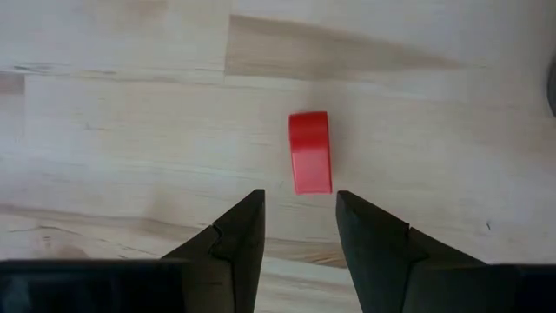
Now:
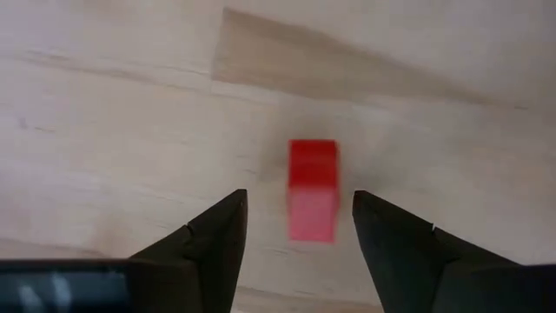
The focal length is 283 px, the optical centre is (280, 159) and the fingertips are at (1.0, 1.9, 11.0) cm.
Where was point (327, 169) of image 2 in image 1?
[320, 135]
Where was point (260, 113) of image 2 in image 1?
[267, 97]
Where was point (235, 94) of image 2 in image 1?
[245, 84]
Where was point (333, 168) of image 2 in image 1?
[325, 134]
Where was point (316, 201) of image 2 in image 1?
[313, 162]
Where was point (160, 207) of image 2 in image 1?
[196, 180]
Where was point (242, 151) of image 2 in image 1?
[255, 129]
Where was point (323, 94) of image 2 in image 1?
[317, 75]
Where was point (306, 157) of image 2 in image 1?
[303, 128]
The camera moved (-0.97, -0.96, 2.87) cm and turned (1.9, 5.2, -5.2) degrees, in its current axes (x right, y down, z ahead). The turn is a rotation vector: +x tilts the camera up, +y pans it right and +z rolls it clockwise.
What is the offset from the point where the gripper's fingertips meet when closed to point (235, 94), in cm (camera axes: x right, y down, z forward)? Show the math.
In image 1: (245, 84)
Lens distortion: small
With the camera's turn undone = (245, 84) rotated by (-1.9, -5.2, 5.2) degrees = (226, 89)
Shift in x = 226 - 235 = -9 px, too small to triangulate
Depth by eye ≈ 12.2 cm
Right of the camera = (x - centre x) * depth / focal length = (235 - 280) * 12.2 / 283 = -1.9 cm
Down from the camera = (y - centre y) * depth / focal length = (94 - 159) * 12.2 / 283 = -2.8 cm
Offset = (right, down, depth) - fingertips = (-1.9, -2.8, 12.2) - (1.0, 1.9, 11.0) = (-2.9, -4.7, 1.2) cm
Between the fingers? no
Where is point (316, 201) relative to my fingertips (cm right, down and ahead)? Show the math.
In image 1: (313, 162)
Lens distortion: small
With the camera's turn undone = (313, 162) rotated by (-1.9, -5.2, 5.2) degrees = (286, 173)
Shift in x = 286 - 316 = -30 px
Pixels from centre = 286 - 280 = 6 px
Depth = (focal length * move right - pixels from centre * move ahead) / shift = (283 * (-0.97) - 6 * 2.87) / (-30) = (-274.51 - 17.22) / (-30) = -291.73 / (-30) = 9.7 cm
Right of the camera = (x - centre x) * depth / focal length = (316 - 280) * 9.7 / 283 = 1.2 cm
Down from the camera = (y - centre y) * depth / focal length = (201 - 159) * 9.7 / 283 = 1.4 cm
Offset = (right, down, depth) - fingertips = (1.2, 1.4, 9.7) - (1.0, 1.9, 11.0) = (0.2, -0.5, -1.3) cm
Between the fingers? yes
